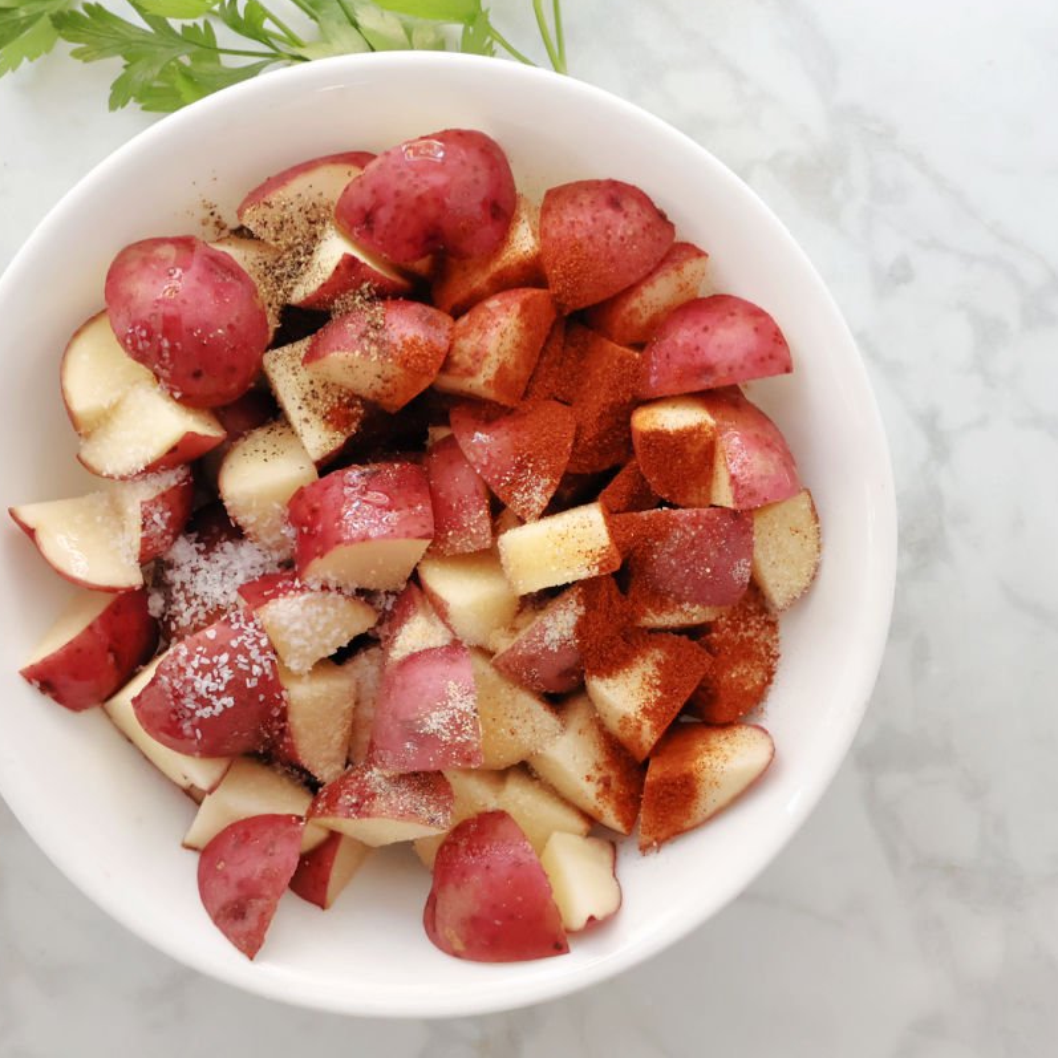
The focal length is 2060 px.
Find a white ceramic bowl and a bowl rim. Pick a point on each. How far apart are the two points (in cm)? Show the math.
White ceramic bowl: at (40, 444), depth ≈ 49.2 cm
Bowl rim: at (555, 976), depth ≈ 45.6 cm
Difference across the image ≈ 16.7 cm
Depth difference = 49.2 − 45.6 = 3.6 cm
Total distance = √(difference across the image² + depth difference²) = √(16.7² + 3.6²) = 17.1 cm
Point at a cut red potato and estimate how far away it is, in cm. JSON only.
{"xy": [432, 198], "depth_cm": 45.5}
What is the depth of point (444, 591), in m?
0.46
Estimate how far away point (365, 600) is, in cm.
47.3
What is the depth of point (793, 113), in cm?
54.8
